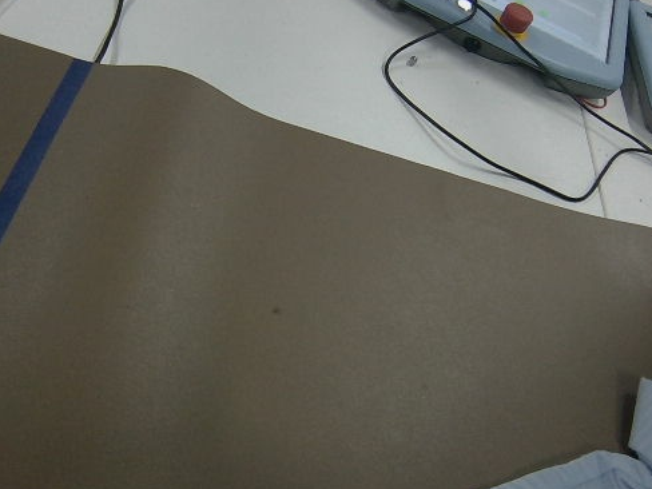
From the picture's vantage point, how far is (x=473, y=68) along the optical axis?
0.62 m

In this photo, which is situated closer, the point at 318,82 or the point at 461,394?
the point at 461,394

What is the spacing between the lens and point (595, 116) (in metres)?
0.62

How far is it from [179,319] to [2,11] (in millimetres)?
352

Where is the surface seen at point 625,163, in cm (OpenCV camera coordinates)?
(28.4, -7.6, 60.5)

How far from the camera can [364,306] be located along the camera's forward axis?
0.28 m

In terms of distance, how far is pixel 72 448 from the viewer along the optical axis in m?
0.21

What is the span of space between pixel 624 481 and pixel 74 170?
0.27 metres

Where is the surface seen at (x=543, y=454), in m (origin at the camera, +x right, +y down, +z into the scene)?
(0.092, 0.090, 0.266)

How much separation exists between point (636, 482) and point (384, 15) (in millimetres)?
492

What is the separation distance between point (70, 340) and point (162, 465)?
2.32 inches

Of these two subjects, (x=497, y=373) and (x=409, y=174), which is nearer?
(x=497, y=373)

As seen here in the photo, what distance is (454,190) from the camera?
34.6cm

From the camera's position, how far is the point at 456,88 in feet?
1.94

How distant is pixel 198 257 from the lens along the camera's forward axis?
269 millimetres

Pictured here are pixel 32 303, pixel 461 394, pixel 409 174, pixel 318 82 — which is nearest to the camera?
pixel 32 303

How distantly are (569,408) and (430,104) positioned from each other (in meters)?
0.34

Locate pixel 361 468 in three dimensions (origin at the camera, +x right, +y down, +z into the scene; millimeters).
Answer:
(14, 86, 237)

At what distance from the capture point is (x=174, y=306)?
0.824ft

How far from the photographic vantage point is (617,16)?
0.71 m

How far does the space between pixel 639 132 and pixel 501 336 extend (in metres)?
0.45

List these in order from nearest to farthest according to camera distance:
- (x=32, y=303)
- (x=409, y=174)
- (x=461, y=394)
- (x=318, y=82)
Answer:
(x=32, y=303), (x=461, y=394), (x=409, y=174), (x=318, y=82)

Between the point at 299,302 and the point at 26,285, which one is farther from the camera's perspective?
the point at 299,302
